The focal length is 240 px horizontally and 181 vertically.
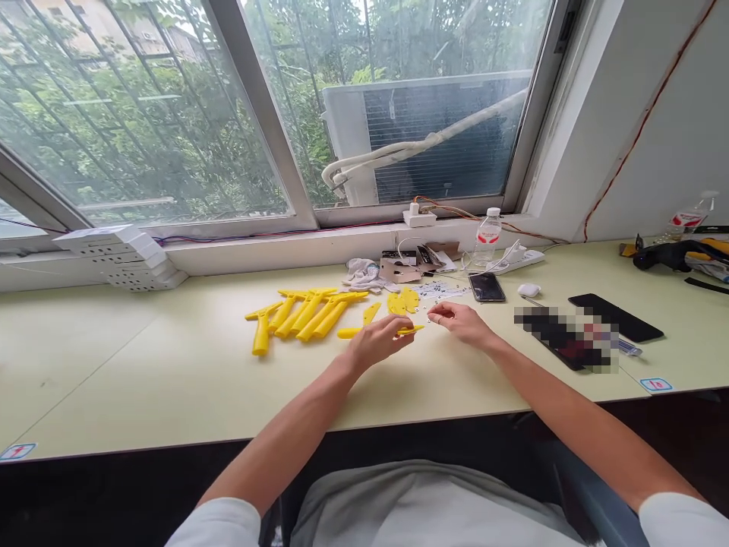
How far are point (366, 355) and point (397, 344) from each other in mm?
57

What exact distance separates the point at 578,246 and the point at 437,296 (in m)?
0.587

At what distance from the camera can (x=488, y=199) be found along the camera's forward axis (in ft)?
2.591

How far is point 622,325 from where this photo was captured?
17.98 inches

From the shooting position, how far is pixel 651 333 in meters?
0.427

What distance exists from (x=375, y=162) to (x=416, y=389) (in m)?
0.837

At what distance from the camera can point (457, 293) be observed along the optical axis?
613 millimetres

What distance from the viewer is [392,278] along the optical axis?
0.697 metres

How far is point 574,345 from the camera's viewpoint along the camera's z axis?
1.360ft

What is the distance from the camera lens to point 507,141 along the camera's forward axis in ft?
2.151

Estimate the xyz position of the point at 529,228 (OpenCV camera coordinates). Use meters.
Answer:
(0.536, -0.194, 0.732)

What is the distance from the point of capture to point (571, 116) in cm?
52.9

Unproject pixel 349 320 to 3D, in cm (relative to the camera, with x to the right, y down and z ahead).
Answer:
(-3.4, 14.6, 57.0)

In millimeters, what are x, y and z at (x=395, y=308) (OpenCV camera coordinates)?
(77, 115, 583)

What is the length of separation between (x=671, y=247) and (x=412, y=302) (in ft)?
2.151

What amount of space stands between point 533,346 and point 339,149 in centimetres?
92.1

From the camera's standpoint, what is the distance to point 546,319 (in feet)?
1.535

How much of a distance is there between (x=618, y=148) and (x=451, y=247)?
531 millimetres
